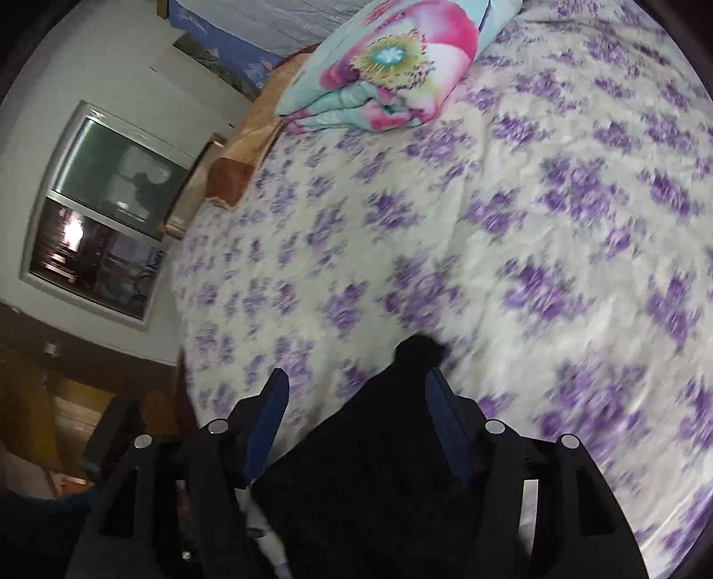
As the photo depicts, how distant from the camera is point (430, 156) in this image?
10.00 inches

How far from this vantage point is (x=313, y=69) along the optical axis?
374 mm

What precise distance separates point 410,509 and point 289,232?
0.371 metres

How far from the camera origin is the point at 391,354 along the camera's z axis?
0.227 m

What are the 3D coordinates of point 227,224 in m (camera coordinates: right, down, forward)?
(-0.328, -0.199, 0.614)

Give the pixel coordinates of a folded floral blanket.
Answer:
(393, 66)

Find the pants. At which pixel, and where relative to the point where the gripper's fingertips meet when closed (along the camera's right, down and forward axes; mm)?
(379, 467), offset (15, 88, 53)

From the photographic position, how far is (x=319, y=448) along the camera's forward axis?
0.218 metres

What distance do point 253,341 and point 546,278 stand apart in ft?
1.140

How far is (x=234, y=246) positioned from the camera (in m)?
0.506

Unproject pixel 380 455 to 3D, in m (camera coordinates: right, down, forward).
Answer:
(0.017, 0.115, 0.186)

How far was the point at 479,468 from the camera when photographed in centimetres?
6.1

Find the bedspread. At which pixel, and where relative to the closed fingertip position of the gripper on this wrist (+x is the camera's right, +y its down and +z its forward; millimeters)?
(535,222), offset (136, -100, 45)

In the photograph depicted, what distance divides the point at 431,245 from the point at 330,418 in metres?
0.177

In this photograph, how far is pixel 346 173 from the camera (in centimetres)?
33.7

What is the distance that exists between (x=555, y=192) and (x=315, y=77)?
1.378 feet

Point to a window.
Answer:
(101, 208)

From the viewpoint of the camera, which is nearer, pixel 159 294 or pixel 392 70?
pixel 392 70

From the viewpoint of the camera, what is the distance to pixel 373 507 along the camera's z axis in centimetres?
17.0

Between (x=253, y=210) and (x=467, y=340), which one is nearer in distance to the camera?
(x=467, y=340)

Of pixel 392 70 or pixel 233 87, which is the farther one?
pixel 233 87
